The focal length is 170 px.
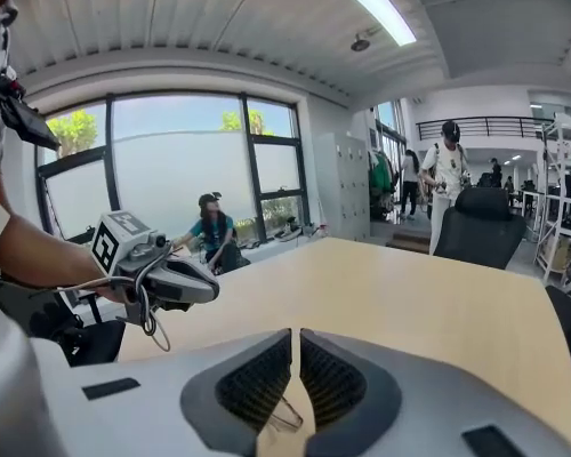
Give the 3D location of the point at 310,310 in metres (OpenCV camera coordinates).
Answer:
(0.061, 0.204, 0.402)

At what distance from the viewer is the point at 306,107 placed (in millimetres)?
2478

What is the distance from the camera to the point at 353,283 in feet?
1.60

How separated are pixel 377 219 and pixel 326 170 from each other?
1666mm

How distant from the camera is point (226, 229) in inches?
70.88

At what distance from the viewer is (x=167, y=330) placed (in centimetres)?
36.9

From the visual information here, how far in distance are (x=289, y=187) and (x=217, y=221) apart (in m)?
1.39

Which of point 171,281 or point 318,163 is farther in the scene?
point 318,163

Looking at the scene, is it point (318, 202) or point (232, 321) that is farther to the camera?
point (318, 202)

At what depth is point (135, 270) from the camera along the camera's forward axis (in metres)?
0.17

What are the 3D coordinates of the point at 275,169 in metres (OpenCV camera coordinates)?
(-0.152, -0.898, 2.614)

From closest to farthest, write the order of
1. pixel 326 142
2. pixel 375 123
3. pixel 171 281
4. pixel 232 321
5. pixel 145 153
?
pixel 171 281 → pixel 232 321 → pixel 145 153 → pixel 326 142 → pixel 375 123

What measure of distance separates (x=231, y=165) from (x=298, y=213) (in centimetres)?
131.9

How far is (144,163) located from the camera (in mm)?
1645

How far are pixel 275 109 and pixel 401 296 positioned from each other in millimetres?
3026

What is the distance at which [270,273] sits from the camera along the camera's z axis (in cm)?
63.6

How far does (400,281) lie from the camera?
17.56 inches

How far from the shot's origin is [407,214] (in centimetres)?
335.5

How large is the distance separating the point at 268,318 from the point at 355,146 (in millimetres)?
2853

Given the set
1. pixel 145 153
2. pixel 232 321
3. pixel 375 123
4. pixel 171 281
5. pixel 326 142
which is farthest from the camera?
pixel 375 123

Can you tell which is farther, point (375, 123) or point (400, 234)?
point (375, 123)

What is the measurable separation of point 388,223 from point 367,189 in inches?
31.47

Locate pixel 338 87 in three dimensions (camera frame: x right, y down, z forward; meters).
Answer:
(0.881, -2.488, 2.556)
